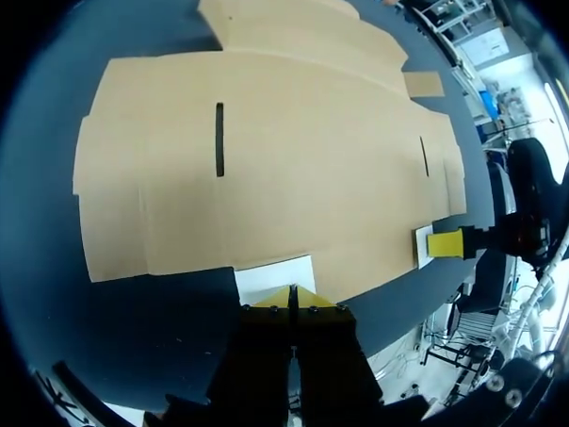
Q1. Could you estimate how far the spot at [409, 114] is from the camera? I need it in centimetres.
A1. 17.1 cm

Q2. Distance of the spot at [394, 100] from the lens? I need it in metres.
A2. 0.164 m

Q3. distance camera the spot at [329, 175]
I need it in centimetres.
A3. 12.5 cm

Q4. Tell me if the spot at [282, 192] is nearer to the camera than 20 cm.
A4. yes

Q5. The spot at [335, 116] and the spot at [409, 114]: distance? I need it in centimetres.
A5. 11.6 cm

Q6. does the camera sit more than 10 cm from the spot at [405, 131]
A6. yes

